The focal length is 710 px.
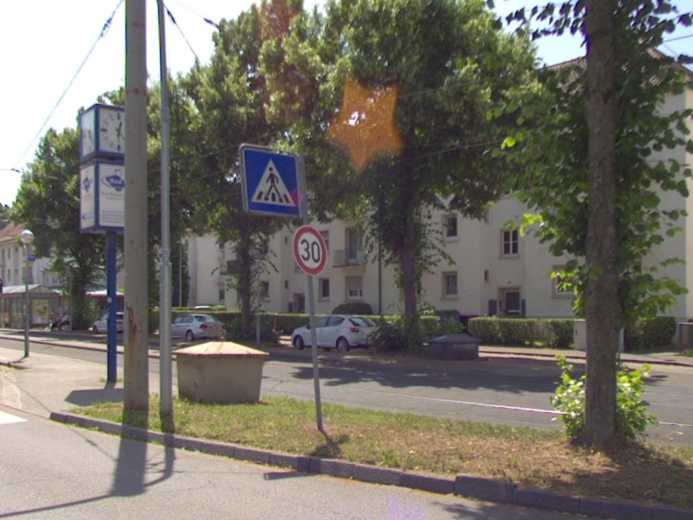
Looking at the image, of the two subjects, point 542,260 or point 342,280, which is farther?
point 342,280

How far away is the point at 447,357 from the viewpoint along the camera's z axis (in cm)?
2169

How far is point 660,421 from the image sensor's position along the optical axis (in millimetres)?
6993

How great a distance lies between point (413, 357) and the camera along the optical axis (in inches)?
885

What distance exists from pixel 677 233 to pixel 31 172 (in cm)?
4486

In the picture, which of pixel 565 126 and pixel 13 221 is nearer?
pixel 565 126

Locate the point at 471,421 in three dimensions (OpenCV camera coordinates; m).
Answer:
(1.89, 2.39, 10.78)

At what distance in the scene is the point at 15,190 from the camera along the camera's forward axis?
42153 millimetres

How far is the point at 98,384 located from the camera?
44.8 feet

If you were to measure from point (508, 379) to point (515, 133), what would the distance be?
35.7 feet

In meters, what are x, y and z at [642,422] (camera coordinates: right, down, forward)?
(2.87, 1.54, 7.01)

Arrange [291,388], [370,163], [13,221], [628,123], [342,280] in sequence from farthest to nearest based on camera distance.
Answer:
[13,221] > [342,280] > [370,163] > [291,388] > [628,123]

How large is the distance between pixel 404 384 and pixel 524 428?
5.90 m

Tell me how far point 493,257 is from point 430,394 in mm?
22505

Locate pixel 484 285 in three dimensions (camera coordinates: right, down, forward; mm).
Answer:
(6824, 1264, 35885)

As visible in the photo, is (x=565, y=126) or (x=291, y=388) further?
(x=291, y=388)

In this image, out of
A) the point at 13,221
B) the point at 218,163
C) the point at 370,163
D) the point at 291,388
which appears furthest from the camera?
the point at 13,221

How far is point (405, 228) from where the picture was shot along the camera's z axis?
2378 centimetres

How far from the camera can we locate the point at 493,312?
35.7 meters

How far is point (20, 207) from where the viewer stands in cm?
4219

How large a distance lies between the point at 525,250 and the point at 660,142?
28.4 metres

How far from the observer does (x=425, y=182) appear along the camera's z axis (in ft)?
73.3

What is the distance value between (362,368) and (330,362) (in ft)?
6.50
